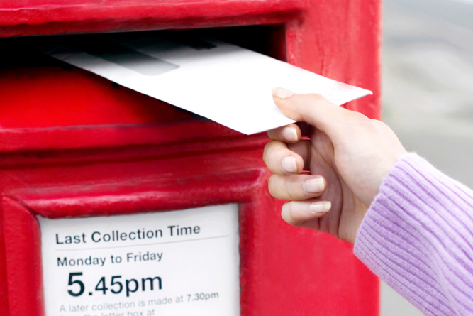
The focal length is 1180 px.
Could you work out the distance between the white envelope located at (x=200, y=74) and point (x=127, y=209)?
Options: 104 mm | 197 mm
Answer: 104 mm
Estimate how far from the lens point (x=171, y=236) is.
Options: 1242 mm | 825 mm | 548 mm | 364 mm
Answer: 825 mm
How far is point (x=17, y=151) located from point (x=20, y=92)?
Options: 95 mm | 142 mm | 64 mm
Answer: 64 mm
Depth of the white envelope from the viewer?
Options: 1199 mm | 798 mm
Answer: 798 mm
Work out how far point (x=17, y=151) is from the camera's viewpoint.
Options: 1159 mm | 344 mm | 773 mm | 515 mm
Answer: 773 mm
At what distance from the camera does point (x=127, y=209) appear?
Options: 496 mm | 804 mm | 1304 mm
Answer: 804 mm
